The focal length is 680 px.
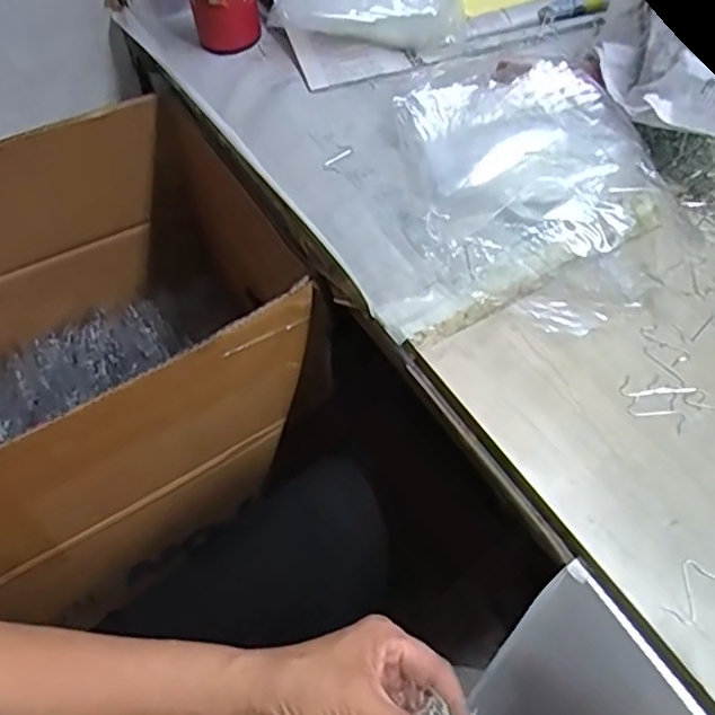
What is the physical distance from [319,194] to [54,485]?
310 mm

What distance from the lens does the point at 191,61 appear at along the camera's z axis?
0.71m

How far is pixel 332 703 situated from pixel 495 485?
163 mm

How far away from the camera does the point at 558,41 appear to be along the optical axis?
28.16 inches

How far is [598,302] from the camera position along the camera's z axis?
1.644 ft

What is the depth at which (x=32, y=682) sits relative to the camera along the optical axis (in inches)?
13.82

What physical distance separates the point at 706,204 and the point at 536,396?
0.816 feet

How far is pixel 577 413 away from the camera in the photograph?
446 mm

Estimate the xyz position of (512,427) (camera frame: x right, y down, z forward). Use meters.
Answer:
(0.101, 0.046, 0.443)

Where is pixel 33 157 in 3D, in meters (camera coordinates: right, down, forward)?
(-0.327, -0.202, 0.685)

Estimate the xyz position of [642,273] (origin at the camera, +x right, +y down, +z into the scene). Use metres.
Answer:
(0.215, -0.064, 0.514)

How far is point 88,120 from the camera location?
691 mm

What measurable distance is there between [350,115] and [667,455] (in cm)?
41.2

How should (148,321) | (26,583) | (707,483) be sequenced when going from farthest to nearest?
(148,321) → (26,583) → (707,483)

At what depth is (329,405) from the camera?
819mm

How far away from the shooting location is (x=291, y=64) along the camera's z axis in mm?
692

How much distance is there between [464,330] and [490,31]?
0.40 metres

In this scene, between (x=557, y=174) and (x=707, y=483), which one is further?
(x=557, y=174)

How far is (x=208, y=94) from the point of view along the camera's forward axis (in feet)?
2.17

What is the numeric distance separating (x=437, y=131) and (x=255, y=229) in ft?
1.07

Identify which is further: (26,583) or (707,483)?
(26,583)

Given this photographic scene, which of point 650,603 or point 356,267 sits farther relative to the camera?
point 356,267

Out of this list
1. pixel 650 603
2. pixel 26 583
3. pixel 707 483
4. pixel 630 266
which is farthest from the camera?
pixel 26 583
